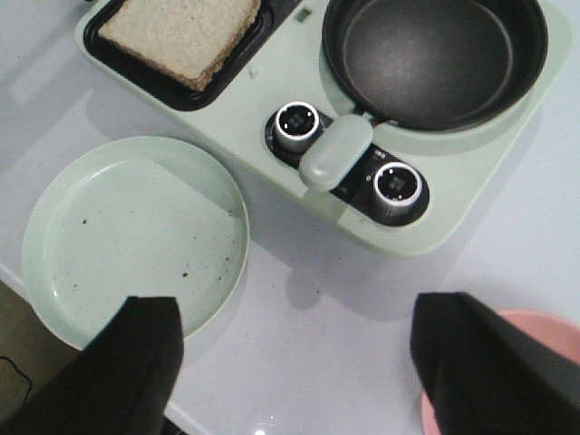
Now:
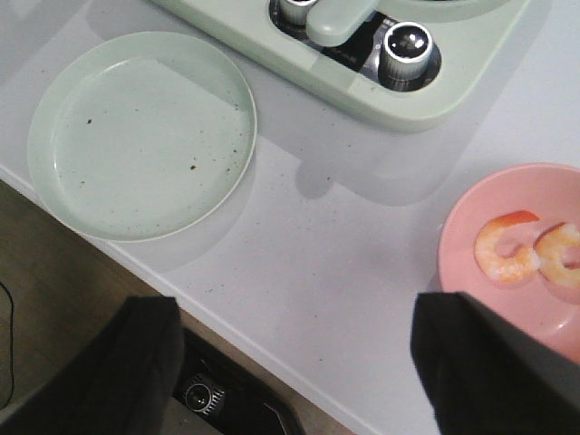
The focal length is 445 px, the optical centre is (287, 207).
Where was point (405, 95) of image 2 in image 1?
[393, 230]
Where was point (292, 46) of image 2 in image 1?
[286, 173]
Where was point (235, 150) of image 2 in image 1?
[227, 258]
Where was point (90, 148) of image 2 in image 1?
[84, 250]
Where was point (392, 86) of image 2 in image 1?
[381, 219]
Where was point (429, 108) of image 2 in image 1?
[415, 244]
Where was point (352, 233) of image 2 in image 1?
[339, 349]
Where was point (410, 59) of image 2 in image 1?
[399, 201]
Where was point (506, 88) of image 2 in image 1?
[490, 205]
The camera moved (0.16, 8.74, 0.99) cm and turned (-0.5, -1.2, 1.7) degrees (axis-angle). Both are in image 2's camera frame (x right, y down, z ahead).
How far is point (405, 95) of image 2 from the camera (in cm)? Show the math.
Same point in image 1: (393, 230)
Lens distortion: small
With the camera's turn undone = (393, 230) rotated by (0.5, 1.2, -1.7) degrees = (403, 223)
Parallax in y = 223 - 95 = 128 px
Pixels from centre = 223 - 207 = 16 px
Depth = (focal length · move down - pixels from centre · move ahead) / parallax = (445 · 8.74 - 16 · 0.99) / 128 = (3889.3 - 15.84) / 128 = 3873.46 / 128 = 30.3 cm
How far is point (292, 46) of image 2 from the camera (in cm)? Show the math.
Same point in image 1: (286, 173)
Lens distortion: small
With the camera's turn undone = (286, 173) rotated by (0.5, 1.2, -1.7) degrees = (294, 169)
Parallax in y = 169 - 46 = 123 px
Pixels from centre = 169 - 207 = -38 px
Depth = (focal length · move down - pixels from centre · move ahead) / parallax = (445 · 8.74 - (-38) · 0.99) / 123 = (3889.3 - (-37.62)) / 123 = 3926.92 / 123 = 31.9 cm
